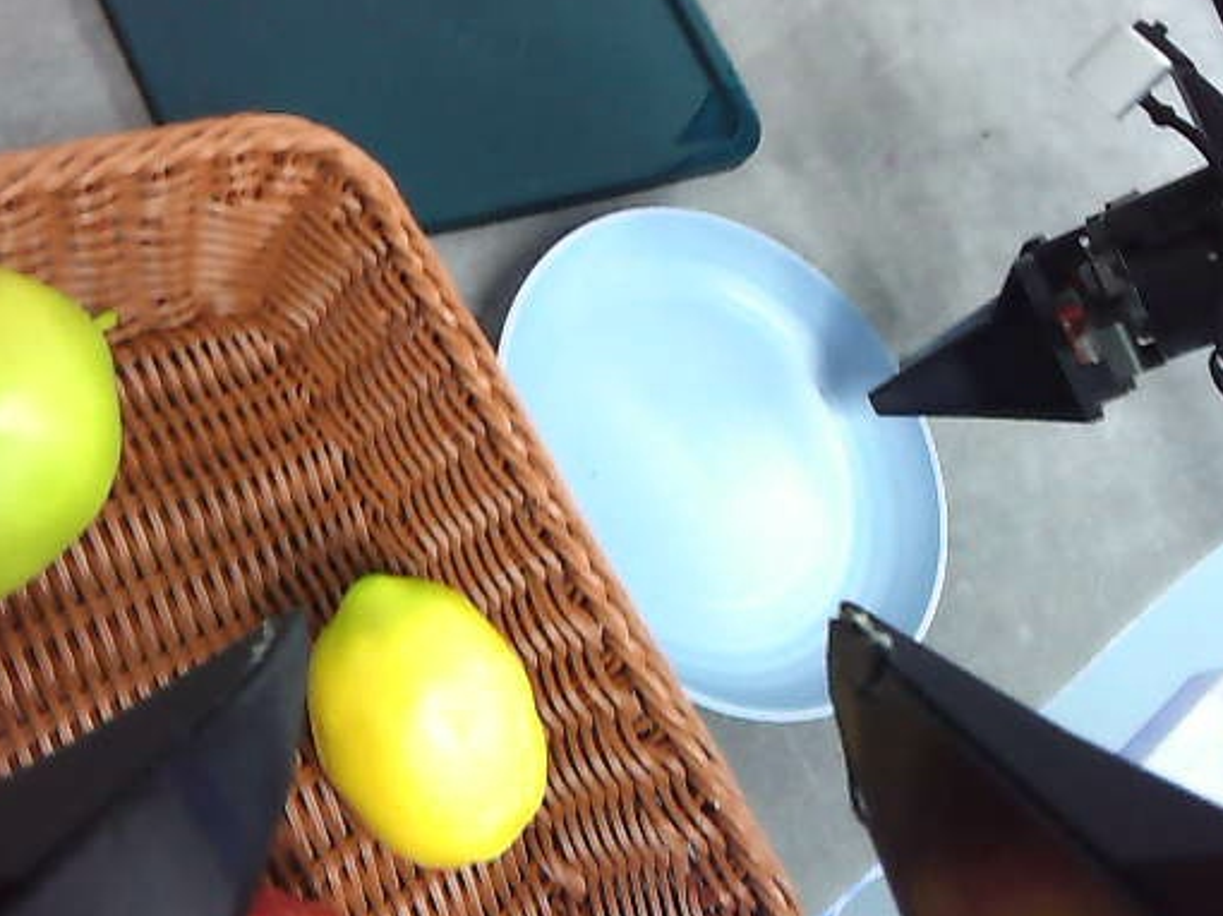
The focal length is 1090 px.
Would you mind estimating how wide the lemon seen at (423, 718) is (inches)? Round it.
approximately 3 in
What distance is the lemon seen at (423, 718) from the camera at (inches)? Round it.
approximately 10 in
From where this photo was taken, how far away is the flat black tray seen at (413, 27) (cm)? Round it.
approximately 44 cm
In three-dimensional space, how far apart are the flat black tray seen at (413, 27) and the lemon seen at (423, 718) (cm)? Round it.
approximately 29 cm
